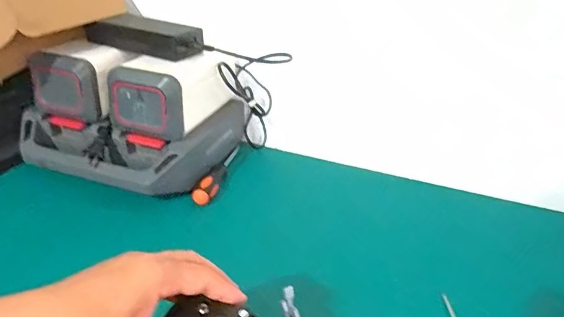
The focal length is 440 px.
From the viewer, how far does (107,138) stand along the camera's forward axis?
634 millimetres

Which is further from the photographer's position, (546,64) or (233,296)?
(546,64)

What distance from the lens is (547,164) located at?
63.4cm

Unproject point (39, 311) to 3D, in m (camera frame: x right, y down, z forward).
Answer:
(-0.131, 0.083, 0.237)

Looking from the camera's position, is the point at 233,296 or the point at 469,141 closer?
the point at 233,296

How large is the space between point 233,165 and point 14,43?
0.344m

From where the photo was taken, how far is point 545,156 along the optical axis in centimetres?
63.4

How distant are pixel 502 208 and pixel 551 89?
186 millimetres

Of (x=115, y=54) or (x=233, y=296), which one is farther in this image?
(x=115, y=54)

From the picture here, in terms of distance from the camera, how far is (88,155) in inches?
23.62

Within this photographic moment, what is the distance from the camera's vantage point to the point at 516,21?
686 millimetres

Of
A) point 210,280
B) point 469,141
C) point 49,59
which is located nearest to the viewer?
point 210,280

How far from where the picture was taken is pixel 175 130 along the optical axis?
601 mm

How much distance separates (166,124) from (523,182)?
525mm

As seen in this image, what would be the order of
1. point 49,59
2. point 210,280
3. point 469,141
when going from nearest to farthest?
point 210,280
point 49,59
point 469,141

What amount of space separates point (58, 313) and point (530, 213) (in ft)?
2.088

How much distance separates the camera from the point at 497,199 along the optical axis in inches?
26.63

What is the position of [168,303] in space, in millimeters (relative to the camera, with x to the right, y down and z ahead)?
(-86, 110, 332)

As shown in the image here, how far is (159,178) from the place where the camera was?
587 millimetres

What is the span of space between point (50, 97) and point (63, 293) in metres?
0.460

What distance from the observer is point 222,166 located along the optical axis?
681mm

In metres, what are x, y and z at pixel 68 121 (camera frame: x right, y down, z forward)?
(-0.315, -0.054, 0.647)

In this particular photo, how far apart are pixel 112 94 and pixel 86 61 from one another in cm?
6.3
